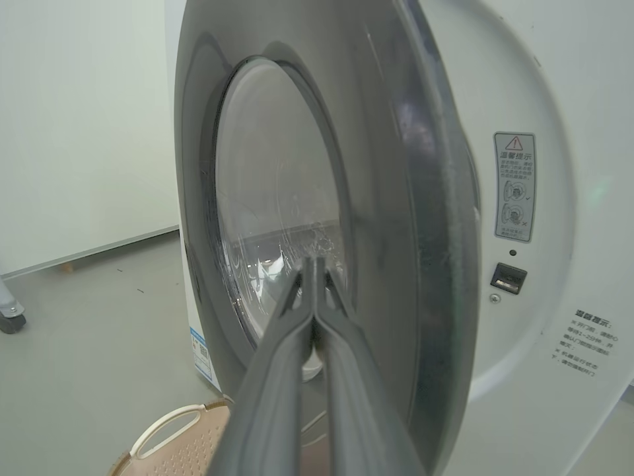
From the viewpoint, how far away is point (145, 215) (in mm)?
1084

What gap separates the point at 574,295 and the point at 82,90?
1.091 m

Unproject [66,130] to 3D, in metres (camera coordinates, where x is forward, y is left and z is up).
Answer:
(0.832, 0.664, 0.286)

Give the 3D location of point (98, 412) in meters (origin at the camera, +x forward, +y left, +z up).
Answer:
(0.571, 0.421, -0.335)

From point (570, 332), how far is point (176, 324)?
2.730 feet

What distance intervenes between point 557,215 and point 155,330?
851 mm

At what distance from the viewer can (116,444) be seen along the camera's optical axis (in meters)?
0.519

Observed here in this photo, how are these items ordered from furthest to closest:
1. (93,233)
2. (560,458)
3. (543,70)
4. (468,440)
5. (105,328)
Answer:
(93,233)
(105,328)
(468,440)
(560,458)
(543,70)

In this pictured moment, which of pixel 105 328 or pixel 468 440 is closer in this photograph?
pixel 468 440

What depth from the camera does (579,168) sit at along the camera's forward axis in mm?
219

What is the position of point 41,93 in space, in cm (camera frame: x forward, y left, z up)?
(76.8, 67.7, 35.7)

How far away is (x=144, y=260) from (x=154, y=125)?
463 millimetres

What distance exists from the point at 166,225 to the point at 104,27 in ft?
1.953

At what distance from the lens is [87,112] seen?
0.858 metres

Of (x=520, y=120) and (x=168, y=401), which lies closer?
(x=520, y=120)

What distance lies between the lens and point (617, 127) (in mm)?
197

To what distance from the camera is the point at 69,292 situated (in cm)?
91.5

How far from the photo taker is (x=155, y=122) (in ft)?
3.338

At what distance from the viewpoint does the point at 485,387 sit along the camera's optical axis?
0.922ft

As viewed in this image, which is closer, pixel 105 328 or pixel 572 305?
pixel 572 305

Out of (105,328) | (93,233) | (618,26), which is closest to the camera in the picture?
(618,26)

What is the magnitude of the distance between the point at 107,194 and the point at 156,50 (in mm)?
446

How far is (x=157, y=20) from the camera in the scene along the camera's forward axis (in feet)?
3.040
